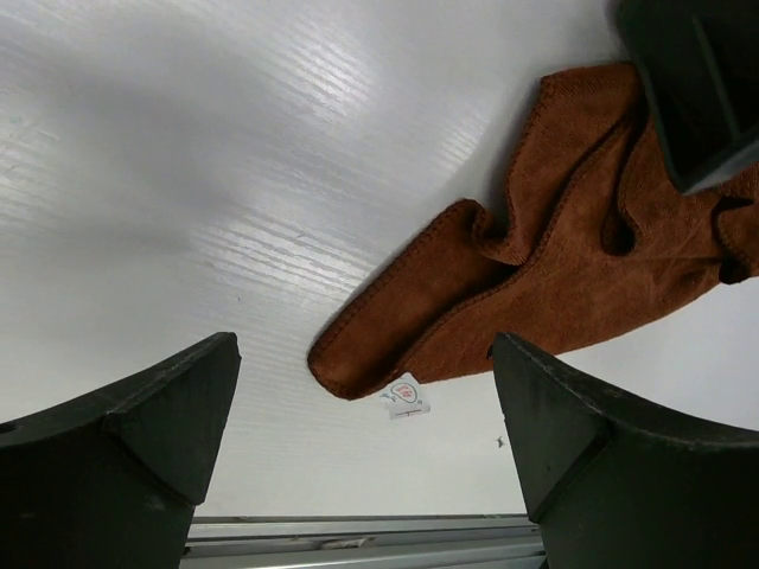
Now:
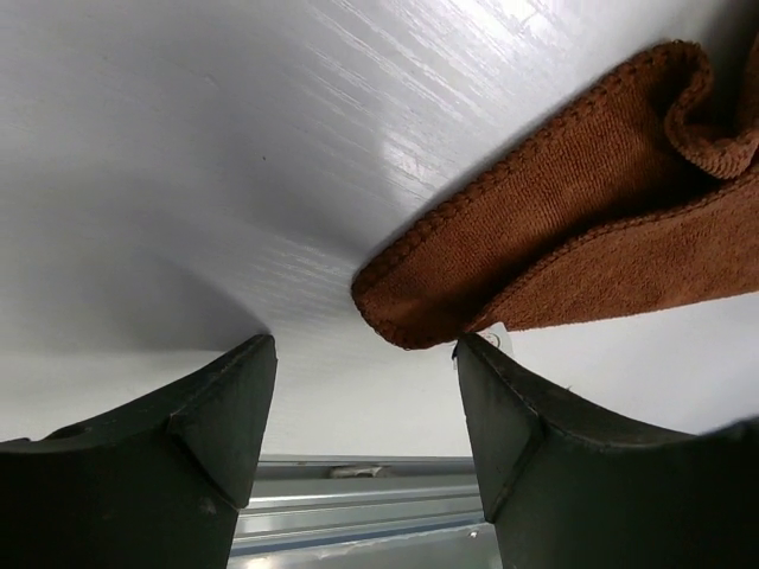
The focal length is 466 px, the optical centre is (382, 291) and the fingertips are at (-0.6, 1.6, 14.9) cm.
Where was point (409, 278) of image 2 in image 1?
[343, 349]
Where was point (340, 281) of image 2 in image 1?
[298, 358]
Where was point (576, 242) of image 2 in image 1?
[447, 315]
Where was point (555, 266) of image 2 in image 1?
[439, 333]
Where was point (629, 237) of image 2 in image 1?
[484, 309]
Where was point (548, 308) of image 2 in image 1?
[445, 364]
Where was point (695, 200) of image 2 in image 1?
[506, 279]
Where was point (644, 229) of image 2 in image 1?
[490, 302]
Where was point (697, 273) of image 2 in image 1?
[549, 330]
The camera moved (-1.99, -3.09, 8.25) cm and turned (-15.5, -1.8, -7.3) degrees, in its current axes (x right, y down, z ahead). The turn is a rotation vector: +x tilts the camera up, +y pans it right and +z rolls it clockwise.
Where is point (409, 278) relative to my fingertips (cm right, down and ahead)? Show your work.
In image 1: (343, 349)
Lens distortion: small
With the camera's turn undone = (343, 349) rotated by (15.5, 1.8, 7.3) degrees = (359, 218)
Disparity in y = 218 − 278 = -60 px
Pixels from centre = 218 − 291 = -73 px
Depth = (focal length × move down − pixels from centre × move ahead) ÷ disparity = (466 × (-3.09) − (-73) × 8.25) ÷ (-60) = (-1439.94 − (-602.25)) ÷ (-60) = -837.69 ÷ (-60) = 14.0 cm
Right of the camera = (x − centre x) × depth ÷ focal length = (409 − 382) × 14.0 ÷ 466 = 0.8 cm
Down from the camera = (y − centre y) × depth ÷ focal length = (278 − 291) × 14.0 ÷ 466 = -0.4 cm
Offset = (right, down, depth) − fingertips = (0.8, -0.4, 14.0) − (-0.6, 1.6, 14.9) = (1.4, -2.0, -0.9) cm
Would the fingertips close on that exact spot? no
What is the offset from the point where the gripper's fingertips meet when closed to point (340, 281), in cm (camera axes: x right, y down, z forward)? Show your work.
In image 1: (298, 358)
Lens distortion: small
With the camera's turn undone = (298, 358) rotated by (15.5, 1.8, 7.3) degrees = (313, 221)
Disparity in y = 221 − 281 = -60 px
Pixels from centre = 221 − 291 = -70 px
Depth = (focal length × move down − pixels from centre × move ahead) ÷ disparity = (466 × (-3.09) − (-70) × 8.25) ÷ (-60) = (-1439.94 − (-577.5)) ÷ (-60) = -862.44 ÷ (-60) = 14.4 cm
Right of the camera = (x − centre x) × depth ÷ focal length = (340 − 382) × 14.4 ÷ 466 = -1.3 cm
Down from the camera = (y − centre y) × depth ÷ focal length = (281 − 291) × 14.4 ÷ 466 = -0.3 cm
Offset = (right, down, depth) − fingertips = (-1.3, -0.3, 14.4) − (-0.6, 1.6, 14.9) = (-0.7, -1.9, -0.5) cm
Would the fingertips close on that exact spot? maybe
